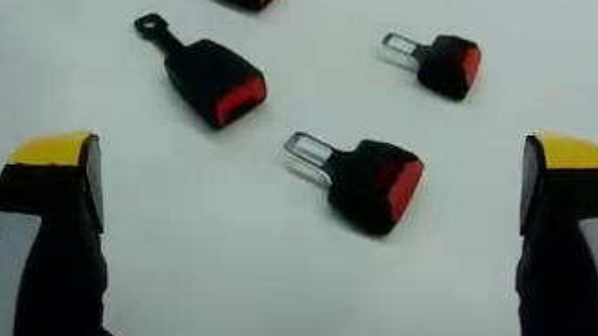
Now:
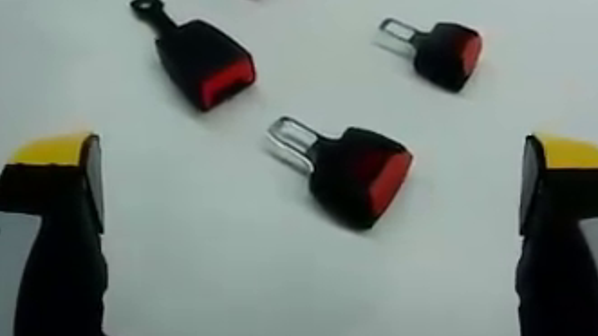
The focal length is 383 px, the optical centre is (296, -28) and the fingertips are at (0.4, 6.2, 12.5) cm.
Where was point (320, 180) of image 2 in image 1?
[338, 192]
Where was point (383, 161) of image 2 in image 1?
[398, 171]
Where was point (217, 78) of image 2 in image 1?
[230, 96]
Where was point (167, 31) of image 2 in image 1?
[174, 51]
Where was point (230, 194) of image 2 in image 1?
[250, 208]
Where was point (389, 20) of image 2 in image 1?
[391, 35]
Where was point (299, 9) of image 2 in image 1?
[301, 26]
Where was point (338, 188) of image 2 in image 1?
[357, 198]
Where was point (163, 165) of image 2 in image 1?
[180, 182]
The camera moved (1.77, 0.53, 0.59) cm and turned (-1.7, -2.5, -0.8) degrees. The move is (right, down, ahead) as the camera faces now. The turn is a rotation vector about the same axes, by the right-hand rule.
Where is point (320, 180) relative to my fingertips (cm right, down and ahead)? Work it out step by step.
Match in image 1: (338, 192)
Lens distortion: too large to triangulate
Estimated depth ~ 19.3 cm
Right of the camera ~ 1.3 cm
Down from the camera ~ 11.8 cm
From the fingertips = (right, down, depth) - fingertips = (1.3, 11.8, 19.3) - (0.4, 6.2, 12.5) = (0.9, 5.6, 6.8) cm
Between the fingers? no
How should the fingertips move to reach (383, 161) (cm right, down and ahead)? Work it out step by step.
Match in image 1: (398, 171)
Lens distortion: too large to triangulate
Estimated depth ~ 19.2 cm
Right of the camera ~ 4.9 cm
Down from the camera ~ 10.6 cm
From the fingertips = (right, down, depth) - fingertips = (4.9, 10.6, 19.2) - (0.4, 6.2, 12.5) = (4.5, 4.4, 6.7) cm
Between the fingers? no
